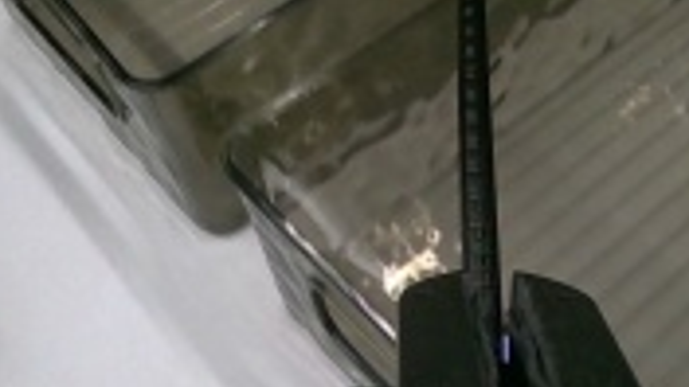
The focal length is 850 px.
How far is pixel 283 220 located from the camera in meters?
0.199

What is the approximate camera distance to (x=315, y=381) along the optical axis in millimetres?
253

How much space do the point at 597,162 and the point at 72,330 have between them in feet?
0.594

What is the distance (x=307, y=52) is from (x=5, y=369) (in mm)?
137

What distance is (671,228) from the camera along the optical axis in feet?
0.877

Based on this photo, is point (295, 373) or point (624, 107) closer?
point (295, 373)

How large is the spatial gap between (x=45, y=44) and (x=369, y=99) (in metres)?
0.140

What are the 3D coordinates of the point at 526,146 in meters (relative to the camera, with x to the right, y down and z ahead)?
(0.063, -0.016, 0.293)

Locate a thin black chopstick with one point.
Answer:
(475, 84)

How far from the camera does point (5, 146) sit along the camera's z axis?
325 millimetres

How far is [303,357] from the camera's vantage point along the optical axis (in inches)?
10.19

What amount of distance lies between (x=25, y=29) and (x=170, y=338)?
0.141 m

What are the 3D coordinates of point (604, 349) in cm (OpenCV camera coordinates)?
(2.5, 1.5, 8.0)

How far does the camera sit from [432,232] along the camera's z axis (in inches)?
10.96

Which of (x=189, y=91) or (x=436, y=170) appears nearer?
(x=189, y=91)

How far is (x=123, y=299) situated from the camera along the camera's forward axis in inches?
11.00

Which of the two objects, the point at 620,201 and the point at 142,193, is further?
the point at 142,193

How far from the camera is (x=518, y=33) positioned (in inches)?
10.61
